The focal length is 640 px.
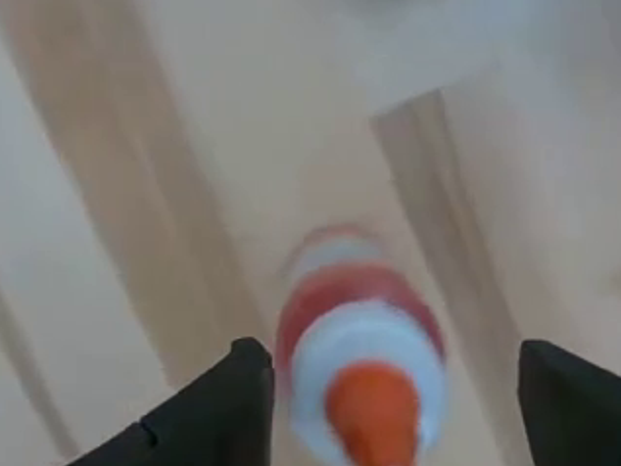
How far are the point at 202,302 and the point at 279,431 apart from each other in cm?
5.3

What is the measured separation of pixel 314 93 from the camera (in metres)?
0.20

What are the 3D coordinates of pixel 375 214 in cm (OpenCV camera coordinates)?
(2.1, -0.6, 20.5)

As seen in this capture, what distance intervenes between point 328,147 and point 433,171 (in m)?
0.03

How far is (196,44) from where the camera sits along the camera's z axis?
0.20 metres

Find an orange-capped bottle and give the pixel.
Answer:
(355, 339)

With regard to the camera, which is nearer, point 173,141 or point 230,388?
point 230,388

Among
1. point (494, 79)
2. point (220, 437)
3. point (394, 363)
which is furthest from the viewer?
point (494, 79)

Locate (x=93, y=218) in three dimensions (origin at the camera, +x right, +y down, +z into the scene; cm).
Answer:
(-6.9, -0.5, 20.7)

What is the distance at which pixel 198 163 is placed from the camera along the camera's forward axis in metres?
0.20

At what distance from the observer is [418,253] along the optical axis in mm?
207

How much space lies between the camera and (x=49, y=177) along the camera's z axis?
0.20 metres

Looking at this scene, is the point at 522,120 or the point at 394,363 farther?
the point at 522,120

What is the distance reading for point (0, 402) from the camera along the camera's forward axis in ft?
0.71

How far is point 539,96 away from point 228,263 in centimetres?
11.2

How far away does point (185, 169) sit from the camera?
0.20 m

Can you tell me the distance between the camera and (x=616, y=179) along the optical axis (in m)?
0.20

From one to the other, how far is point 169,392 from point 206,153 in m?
0.08
